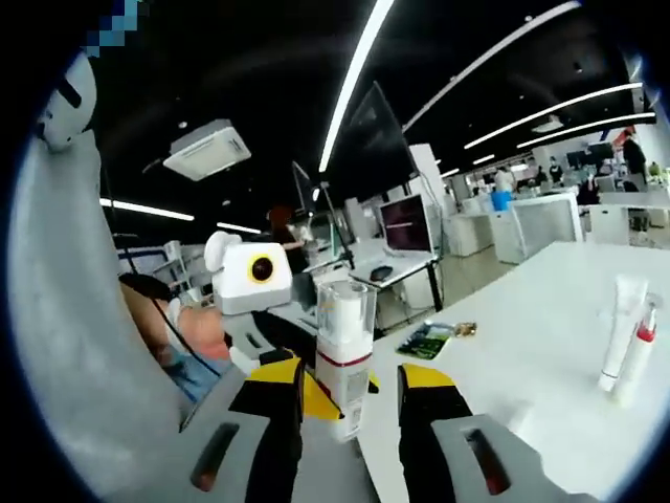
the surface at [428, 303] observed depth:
2.1 m
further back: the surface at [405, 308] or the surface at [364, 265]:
The surface at [405, 308]
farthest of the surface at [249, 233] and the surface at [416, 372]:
The surface at [249, 233]
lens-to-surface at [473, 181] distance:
4.8 m
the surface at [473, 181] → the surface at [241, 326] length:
6.1 m
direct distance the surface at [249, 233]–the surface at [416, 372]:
5.7 m
